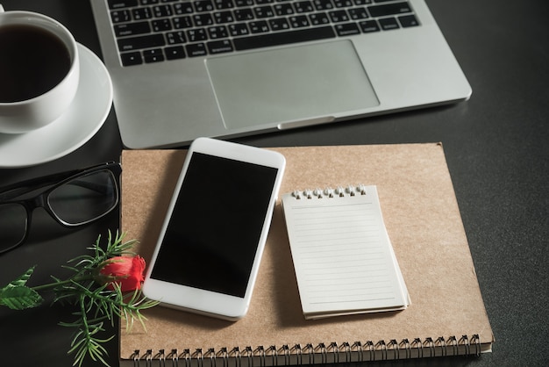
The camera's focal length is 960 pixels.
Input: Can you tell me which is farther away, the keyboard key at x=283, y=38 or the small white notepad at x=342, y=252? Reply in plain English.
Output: My answer is the keyboard key.
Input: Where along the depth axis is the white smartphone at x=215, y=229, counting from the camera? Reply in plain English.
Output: I'd say 28.2in.
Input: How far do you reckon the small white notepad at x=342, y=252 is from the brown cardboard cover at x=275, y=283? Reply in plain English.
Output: I'd say 2.2in.
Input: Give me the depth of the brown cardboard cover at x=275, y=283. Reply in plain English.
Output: Somewhere near 28.0in.
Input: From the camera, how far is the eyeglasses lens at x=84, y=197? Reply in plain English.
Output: I'd estimate 29.5in.
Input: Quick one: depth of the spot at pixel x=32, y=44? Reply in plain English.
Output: Somewhere near 29.2in.
